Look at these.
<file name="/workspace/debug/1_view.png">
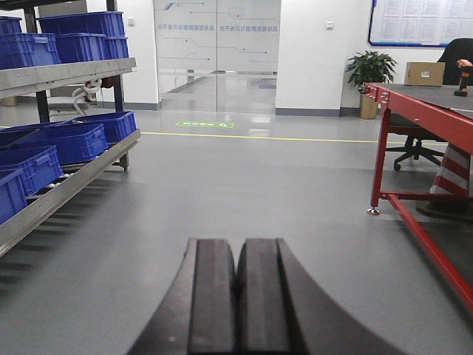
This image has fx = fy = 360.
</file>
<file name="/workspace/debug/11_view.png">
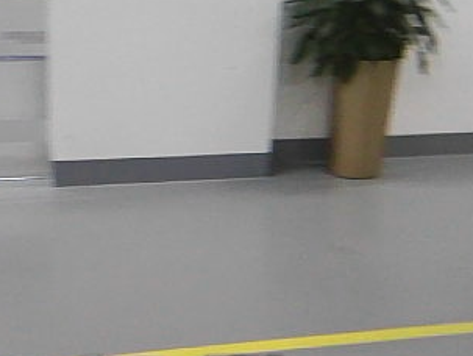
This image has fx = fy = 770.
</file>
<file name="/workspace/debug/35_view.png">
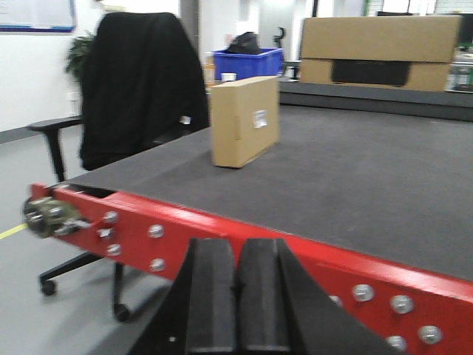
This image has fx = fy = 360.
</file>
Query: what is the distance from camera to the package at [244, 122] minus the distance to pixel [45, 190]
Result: about 0.13 meters
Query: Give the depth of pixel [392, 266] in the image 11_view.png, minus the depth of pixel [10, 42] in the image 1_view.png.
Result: 0.94 meters
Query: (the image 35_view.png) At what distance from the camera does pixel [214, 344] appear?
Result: about 0.08 meters
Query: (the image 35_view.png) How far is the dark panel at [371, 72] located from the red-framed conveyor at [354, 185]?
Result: about 0.77 meters
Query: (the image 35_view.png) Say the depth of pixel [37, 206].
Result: about 0.53 meters
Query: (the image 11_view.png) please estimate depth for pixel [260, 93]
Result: about 3.31 meters
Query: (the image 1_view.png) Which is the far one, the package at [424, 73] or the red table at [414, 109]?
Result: the package
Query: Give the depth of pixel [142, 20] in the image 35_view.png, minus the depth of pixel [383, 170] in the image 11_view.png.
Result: -2.32 meters
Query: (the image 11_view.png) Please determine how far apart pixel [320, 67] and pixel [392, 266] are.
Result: about 1.11 meters
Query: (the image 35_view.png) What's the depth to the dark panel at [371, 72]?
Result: about 1.25 meters
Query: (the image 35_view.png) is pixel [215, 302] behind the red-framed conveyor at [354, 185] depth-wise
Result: no
